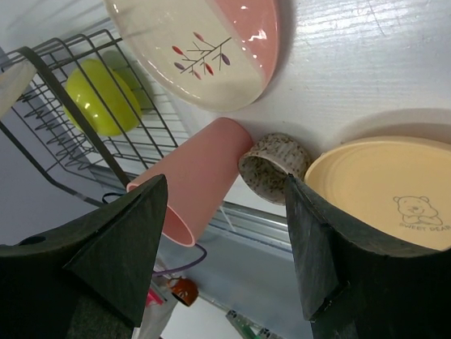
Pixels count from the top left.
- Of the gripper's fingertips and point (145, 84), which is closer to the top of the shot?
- Point (145, 84)
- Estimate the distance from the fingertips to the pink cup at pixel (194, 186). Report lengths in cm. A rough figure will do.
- 16 cm
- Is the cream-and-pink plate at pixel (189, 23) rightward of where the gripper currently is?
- No
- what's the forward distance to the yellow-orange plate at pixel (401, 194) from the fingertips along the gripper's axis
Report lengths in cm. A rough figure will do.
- 7 cm
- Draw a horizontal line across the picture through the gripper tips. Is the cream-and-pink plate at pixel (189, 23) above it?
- Yes
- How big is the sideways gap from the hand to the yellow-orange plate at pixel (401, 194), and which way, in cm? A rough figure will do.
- 15 cm right
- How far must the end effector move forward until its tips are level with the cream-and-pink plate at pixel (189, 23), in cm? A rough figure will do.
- 20 cm
